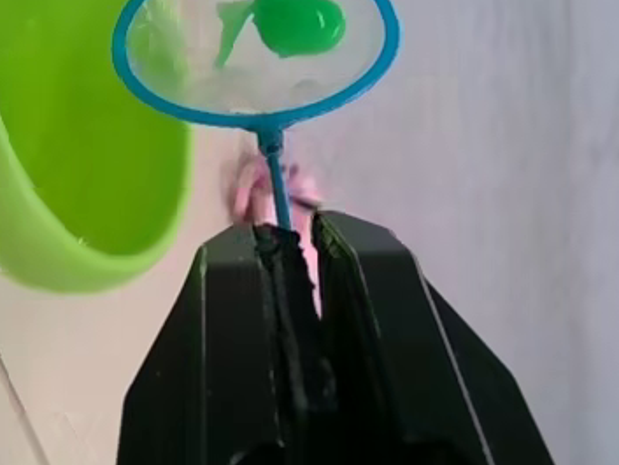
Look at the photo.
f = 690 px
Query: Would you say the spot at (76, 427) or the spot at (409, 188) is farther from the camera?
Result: The spot at (409, 188)
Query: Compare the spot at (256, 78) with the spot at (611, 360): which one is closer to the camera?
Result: The spot at (256, 78)
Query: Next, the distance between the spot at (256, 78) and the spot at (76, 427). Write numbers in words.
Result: Two hundred seven millimetres
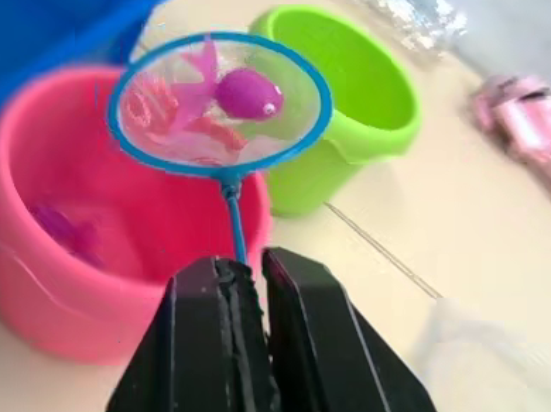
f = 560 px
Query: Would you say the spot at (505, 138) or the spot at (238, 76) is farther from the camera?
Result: The spot at (505, 138)
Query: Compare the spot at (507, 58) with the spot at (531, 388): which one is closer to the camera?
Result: The spot at (531, 388)
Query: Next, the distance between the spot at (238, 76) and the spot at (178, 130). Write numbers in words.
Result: Twenty-eight millimetres
